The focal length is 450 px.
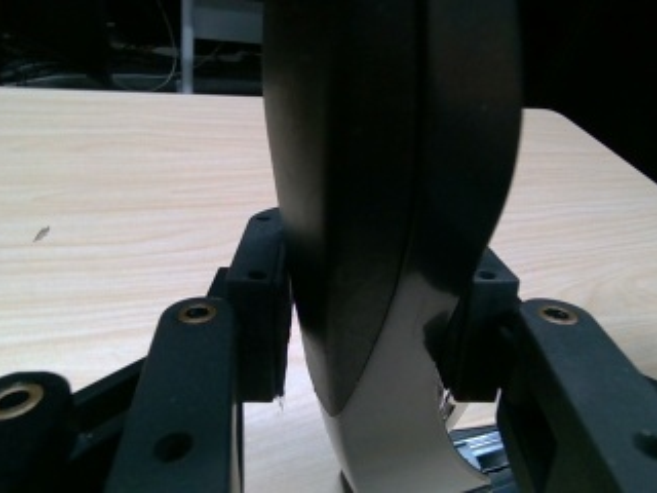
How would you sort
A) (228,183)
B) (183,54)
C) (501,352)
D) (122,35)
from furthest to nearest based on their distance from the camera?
(122,35), (183,54), (228,183), (501,352)

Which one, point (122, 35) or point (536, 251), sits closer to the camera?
point (536, 251)

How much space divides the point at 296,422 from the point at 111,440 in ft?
0.66

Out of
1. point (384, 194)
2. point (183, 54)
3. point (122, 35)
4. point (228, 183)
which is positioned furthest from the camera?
point (122, 35)

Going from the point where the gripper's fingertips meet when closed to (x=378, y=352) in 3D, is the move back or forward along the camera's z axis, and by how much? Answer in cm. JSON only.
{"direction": "back", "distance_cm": 3.5}

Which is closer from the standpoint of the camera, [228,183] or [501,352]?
[501,352]

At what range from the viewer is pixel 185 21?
152.8 centimetres

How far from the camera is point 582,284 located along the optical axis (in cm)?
39.2

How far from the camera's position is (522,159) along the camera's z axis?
552 millimetres

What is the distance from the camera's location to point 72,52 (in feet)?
5.00

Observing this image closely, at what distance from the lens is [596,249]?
43.9cm

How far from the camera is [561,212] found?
0.47 m

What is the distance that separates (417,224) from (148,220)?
31.6 cm

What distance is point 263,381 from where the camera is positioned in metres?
0.08

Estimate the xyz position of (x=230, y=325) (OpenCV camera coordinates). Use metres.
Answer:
(-0.016, 0.013, 0.071)

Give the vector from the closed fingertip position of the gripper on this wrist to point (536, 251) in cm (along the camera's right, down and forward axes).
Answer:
(18.4, 0.3, 30.2)

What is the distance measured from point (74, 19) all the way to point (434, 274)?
5.796 feet

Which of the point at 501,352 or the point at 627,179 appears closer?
the point at 501,352

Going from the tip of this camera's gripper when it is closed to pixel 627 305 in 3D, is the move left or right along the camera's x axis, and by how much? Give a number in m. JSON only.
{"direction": "right", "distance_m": 0.250}

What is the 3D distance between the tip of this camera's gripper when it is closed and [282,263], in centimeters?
3.0

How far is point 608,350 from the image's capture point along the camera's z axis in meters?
0.07

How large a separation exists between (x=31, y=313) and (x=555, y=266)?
1.341 feet

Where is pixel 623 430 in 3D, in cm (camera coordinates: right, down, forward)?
(3.5, 2.2, 5.2)

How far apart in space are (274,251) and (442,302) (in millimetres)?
35

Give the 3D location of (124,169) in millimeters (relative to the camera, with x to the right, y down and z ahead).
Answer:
(-175, -66, 379)

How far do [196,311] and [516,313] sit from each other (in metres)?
0.06

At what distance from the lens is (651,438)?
5.2cm
